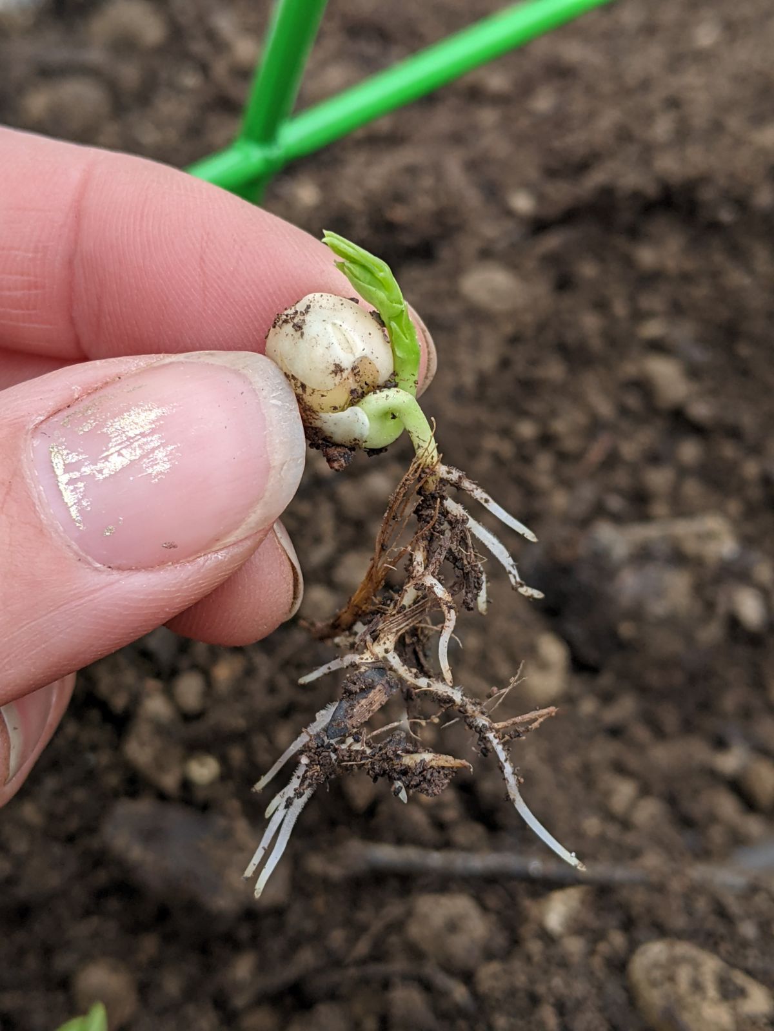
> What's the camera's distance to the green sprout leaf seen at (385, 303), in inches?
Roughly 3.0 in.
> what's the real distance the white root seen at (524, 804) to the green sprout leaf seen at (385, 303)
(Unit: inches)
Roughly 1.2 in.
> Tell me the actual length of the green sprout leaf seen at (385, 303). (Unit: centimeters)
Roughly 1.1 cm.
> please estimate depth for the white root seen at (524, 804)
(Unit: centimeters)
Roughly 7.6 cm.
